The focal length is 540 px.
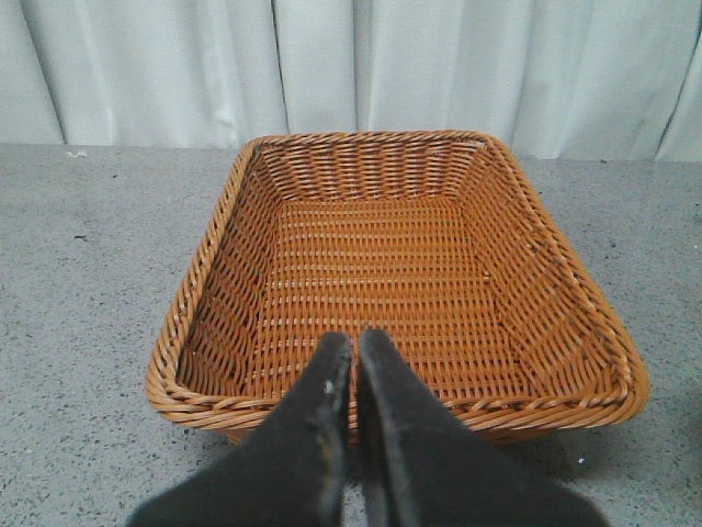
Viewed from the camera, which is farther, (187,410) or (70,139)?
(70,139)

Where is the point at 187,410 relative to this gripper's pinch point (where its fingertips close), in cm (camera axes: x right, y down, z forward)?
(-7.2, 4.1, 12.4)

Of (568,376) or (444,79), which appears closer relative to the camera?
(568,376)

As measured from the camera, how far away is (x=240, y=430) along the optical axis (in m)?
0.241

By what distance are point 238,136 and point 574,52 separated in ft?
1.275

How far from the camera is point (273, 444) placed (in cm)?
6.7

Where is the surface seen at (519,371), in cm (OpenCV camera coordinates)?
(10.3, 8.0, 33.3)

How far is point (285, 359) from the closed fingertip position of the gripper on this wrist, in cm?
23.5

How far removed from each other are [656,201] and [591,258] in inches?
5.71

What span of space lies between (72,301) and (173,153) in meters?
0.282

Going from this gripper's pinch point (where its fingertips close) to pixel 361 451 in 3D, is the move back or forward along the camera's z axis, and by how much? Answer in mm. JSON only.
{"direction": "back", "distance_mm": 18}

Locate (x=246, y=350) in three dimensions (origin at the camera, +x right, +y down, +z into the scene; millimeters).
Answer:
(-67, 70, 346)

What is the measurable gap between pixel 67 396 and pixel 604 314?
0.320 m

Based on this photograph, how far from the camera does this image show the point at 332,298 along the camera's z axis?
0.395m

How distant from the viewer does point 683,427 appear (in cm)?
31.5

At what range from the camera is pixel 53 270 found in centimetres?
44.9

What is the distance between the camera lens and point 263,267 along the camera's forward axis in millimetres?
420

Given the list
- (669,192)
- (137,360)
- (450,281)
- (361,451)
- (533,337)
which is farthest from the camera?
(669,192)

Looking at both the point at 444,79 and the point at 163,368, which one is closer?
the point at 163,368

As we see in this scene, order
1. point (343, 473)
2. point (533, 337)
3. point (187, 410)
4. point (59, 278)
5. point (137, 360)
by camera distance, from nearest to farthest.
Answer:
point (343, 473) → point (187, 410) → point (533, 337) → point (137, 360) → point (59, 278)

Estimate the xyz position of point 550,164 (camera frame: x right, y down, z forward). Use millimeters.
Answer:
(230, -89, 629)

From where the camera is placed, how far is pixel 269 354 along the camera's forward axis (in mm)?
349

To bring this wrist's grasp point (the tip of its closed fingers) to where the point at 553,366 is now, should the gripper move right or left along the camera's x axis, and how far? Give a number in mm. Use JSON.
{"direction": "right", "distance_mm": 116}

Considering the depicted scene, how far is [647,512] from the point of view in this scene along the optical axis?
0.272m

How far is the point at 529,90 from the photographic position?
0.622 meters

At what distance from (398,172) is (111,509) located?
14.27 inches

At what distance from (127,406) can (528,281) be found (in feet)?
0.874
